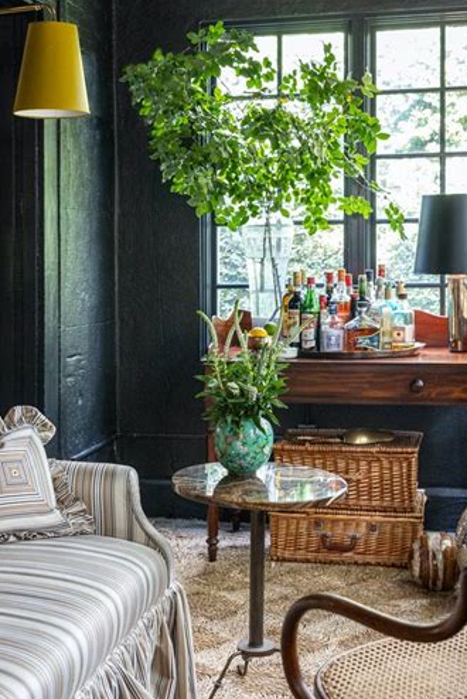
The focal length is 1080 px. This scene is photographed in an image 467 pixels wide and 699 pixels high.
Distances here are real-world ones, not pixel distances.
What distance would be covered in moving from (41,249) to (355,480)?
1.58 metres

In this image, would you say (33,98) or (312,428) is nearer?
(33,98)

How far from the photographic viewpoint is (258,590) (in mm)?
3214

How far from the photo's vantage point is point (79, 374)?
15.7ft

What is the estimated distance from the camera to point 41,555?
9.06ft

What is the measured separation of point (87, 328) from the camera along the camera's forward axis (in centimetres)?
488

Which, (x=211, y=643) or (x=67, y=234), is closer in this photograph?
(x=211, y=643)

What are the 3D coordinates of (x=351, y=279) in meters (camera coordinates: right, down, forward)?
(0.53, -0.32, 4.88)

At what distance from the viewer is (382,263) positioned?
16.2ft

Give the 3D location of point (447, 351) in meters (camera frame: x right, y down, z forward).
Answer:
(0.92, 0.01, 4.69)

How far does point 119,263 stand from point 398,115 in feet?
4.93

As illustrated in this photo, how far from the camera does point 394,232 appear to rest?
5.02 meters

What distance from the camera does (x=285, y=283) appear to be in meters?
4.94

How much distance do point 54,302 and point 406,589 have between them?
1803 millimetres

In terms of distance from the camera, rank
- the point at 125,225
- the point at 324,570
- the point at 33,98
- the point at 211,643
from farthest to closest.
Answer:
the point at 125,225 → the point at 324,570 → the point at 211,643 → the point at 33,98

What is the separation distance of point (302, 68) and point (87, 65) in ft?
3.17

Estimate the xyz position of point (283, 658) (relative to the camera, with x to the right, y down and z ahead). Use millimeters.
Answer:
(87, 537, 1916)

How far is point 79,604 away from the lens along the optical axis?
2.47 metres

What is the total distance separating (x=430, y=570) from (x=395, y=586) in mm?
173

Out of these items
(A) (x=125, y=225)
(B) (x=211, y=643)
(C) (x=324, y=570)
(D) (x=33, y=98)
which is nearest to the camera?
(D) (x=33, y=98)

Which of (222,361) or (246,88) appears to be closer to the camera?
(222,361)

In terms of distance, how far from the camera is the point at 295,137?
478 centimetres

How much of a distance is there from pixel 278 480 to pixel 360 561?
4.59 ft
